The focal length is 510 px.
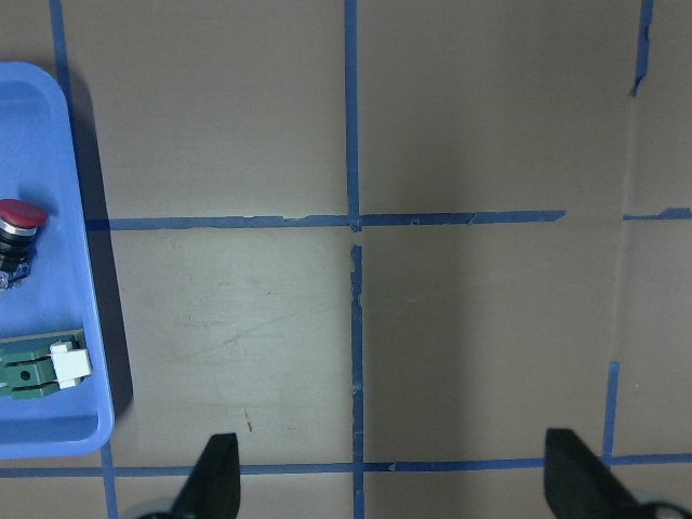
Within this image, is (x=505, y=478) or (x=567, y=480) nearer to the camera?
(x=567, y=480)

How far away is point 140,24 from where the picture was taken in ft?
1.298

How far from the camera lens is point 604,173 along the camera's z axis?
44.3cm

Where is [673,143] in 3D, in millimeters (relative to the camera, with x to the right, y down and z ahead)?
(277, -102, 439)

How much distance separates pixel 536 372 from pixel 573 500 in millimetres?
387

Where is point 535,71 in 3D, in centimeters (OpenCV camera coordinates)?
(15.0, -15.5, 41.7)

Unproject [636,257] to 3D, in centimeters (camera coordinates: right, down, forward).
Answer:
(25.8, -0.2, 46.2)

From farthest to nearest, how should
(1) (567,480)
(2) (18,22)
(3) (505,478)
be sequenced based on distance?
1. (3) (505,478)
2. (2) (18,22)
3. (1) (567,480)

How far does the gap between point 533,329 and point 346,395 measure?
18.5cm

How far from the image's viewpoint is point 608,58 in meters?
0.417

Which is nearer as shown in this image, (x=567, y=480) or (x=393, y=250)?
(x=567, y=480)

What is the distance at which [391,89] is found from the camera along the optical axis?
419 millimetres

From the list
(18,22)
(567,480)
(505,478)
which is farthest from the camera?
(505,478)

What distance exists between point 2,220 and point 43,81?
111mm

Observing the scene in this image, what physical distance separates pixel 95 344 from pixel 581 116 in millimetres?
445

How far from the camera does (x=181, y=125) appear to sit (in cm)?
41.7

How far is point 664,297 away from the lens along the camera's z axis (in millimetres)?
470

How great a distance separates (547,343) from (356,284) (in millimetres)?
192

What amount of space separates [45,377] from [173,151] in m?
0.208

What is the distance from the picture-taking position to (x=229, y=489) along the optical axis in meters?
0.124

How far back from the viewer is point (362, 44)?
40.8cm

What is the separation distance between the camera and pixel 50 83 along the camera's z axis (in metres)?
0.372
